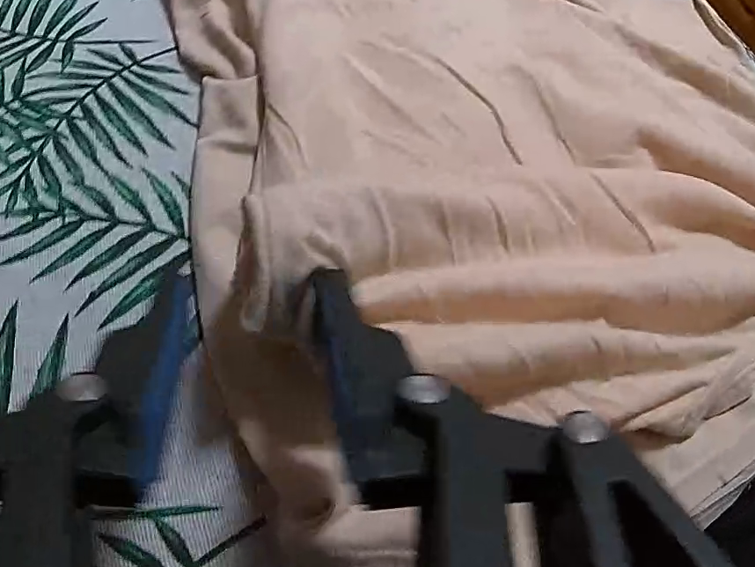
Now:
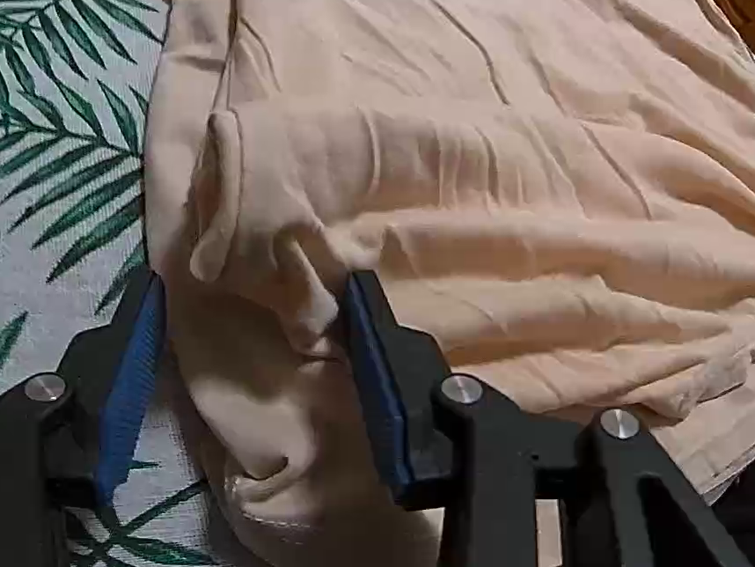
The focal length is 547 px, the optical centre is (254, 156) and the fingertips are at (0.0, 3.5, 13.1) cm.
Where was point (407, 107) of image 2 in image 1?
[420, 182]
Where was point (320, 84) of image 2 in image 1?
[343, 162]
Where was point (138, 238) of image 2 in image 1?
[192, 311]
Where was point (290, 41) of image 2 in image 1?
[314, 123]
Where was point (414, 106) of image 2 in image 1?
[427, 179]
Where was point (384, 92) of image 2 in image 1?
[402, 164]
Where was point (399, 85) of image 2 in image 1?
[415, 156]
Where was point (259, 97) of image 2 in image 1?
[288, 179]
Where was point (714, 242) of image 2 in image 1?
[717, 268]
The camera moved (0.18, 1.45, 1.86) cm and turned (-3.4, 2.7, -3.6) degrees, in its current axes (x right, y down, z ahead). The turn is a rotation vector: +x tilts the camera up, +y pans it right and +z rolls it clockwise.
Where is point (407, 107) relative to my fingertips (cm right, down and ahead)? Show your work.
In image 1: (420, 182)
Lens distortion: small
Without the rotation = (420, 182) rotated by (3.4, -2.7, 3.6) degrees = (391, 159)
Disparity in y = 159 - 107 = 52 px
Pixels from centre = 159 - 156 = 3 px
Depth = (focal length · move down - pixels from centre · move ahead) / disparity = (547 · 1.45 - 3 · 1.86) / 52 = (793.15 - 5.58) / 52 = 787.57 / 52 = 15.1 cm
Right of the camera ≈ 4.4 cm
Down from the camera ≈ -1.4 cm
From the fingertips = (right, down, depth) - fingertips = (4.4, -1.4, 15.1) - (0.0, 3.5, 13.1) = (4.4, -4.9, 2.0) cm
Would the fingertips close on that exact spot? no
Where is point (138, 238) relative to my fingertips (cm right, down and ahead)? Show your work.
In image 1: (192, 311)
Lens distortion: too large to triangulate
Depth by eye ≈ 13.7 cm
Right of the camera = (x - centre x) · depth / focal length = (138 - 254) · 13.7 / 547 = -2.9 cm
Down from the camera = (y - centre y) · depth / focal length = (238 - 156) · 13.7 / 547 = 2.1 cm
From the fingertips = (right, down, depth) - fingertips = (-2.9, 2.1, 13.7) - (0.0, 3.5, 13.1) = (-2.9, -1.4, 0.6) cm
Would the fingertips close on that exact spot? maybe
